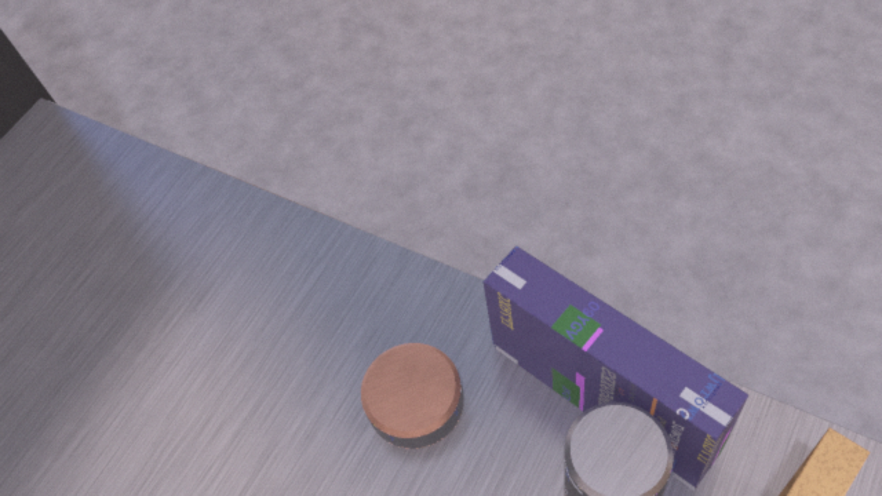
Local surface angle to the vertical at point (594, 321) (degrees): 90 deg
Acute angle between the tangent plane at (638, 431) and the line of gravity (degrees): 90 deg
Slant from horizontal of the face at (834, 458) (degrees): 0 deg
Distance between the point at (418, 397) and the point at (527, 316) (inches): 4.9 in
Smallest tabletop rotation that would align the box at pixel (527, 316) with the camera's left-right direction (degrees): 41 deg
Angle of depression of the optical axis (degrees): 57 deg
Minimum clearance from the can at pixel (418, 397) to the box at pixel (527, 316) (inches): 1.7 in
